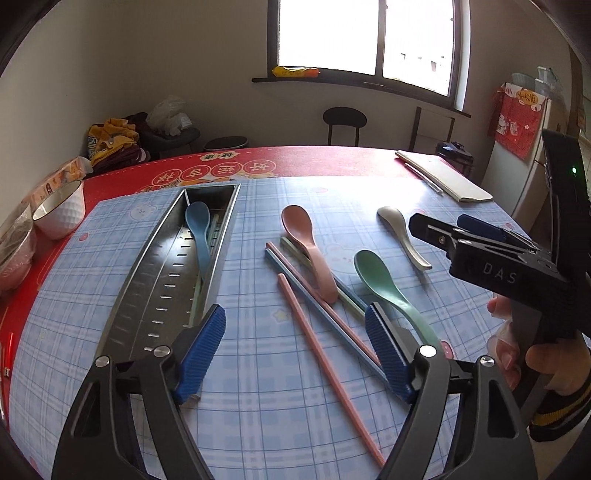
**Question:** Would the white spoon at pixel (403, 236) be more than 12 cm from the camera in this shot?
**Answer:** Yep.

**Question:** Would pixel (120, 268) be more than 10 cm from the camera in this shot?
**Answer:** Yep.

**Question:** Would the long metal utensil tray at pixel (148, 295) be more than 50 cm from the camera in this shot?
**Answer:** Nope.

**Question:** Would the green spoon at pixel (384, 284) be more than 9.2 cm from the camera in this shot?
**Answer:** Yep.

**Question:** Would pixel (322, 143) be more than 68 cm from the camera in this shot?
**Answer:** Yep.

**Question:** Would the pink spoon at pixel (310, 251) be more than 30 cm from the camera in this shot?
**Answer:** Nope.

